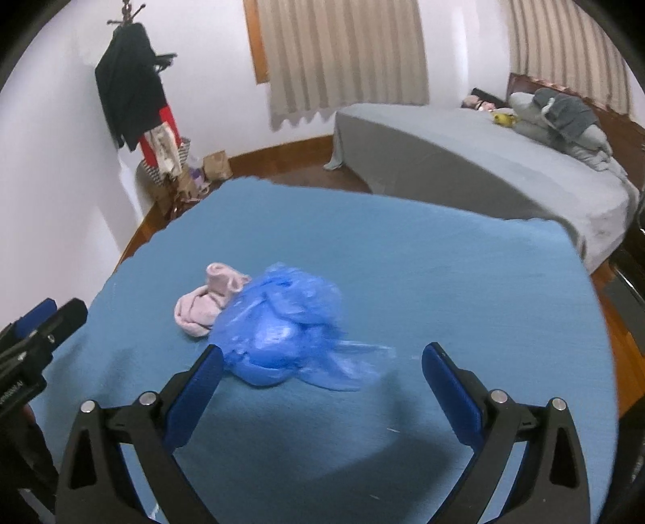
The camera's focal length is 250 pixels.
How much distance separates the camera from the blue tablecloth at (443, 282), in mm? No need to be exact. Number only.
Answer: 188
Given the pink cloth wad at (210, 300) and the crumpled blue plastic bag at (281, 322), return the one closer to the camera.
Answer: crumpled blue plastic bag
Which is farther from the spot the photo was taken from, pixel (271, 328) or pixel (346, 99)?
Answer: pixel (346, 99)
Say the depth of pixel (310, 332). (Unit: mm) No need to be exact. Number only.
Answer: 144
